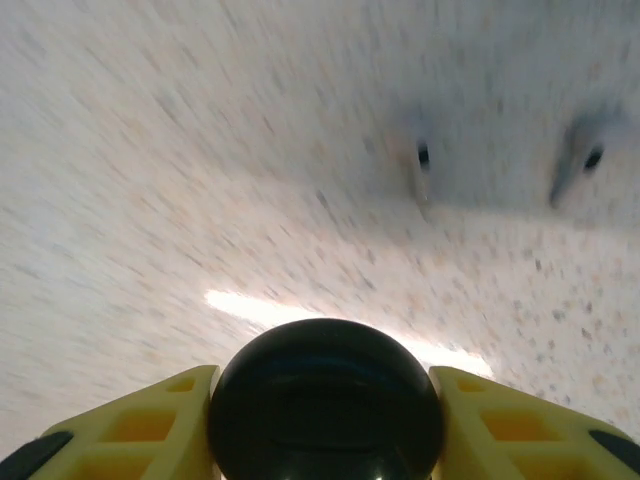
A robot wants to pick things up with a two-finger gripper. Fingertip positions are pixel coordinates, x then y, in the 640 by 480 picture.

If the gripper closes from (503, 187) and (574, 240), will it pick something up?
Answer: No

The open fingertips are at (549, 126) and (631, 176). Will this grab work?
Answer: Yes

